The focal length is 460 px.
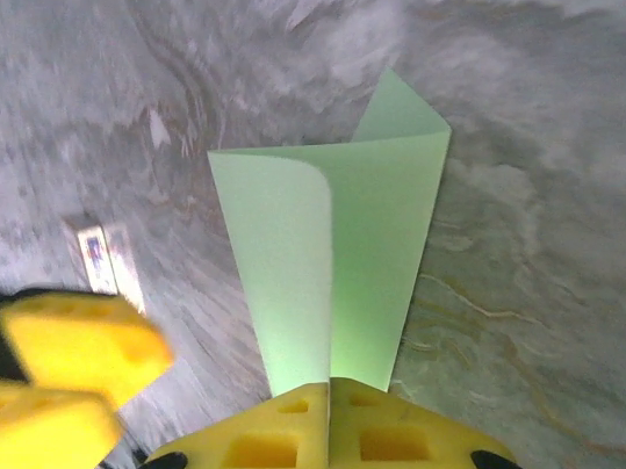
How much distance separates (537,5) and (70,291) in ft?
0.590

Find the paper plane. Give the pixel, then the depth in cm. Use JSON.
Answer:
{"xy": [346, 243], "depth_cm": 10.8}

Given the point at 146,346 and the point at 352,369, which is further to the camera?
the point at 146,346

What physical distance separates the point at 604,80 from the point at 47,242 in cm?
73.4

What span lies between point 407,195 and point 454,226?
1.2 cm

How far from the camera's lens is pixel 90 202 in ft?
1.194

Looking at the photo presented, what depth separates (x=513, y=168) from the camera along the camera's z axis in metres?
0.079

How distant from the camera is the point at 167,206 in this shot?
0.731ft

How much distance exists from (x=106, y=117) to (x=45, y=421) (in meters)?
0.197

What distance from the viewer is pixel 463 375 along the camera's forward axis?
0.101 metres

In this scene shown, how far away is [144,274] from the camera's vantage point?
0.295 meters

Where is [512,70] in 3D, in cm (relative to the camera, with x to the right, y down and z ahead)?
(3.3, -2.7, 7.4)

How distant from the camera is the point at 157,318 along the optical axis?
300 mm

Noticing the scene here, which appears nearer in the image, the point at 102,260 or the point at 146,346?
the point at 146,346

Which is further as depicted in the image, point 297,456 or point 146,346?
point 146,346

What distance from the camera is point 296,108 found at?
0.400ft

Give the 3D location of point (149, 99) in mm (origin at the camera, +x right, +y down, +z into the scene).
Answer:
(-73, -60, 202)

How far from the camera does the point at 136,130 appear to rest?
228 mm
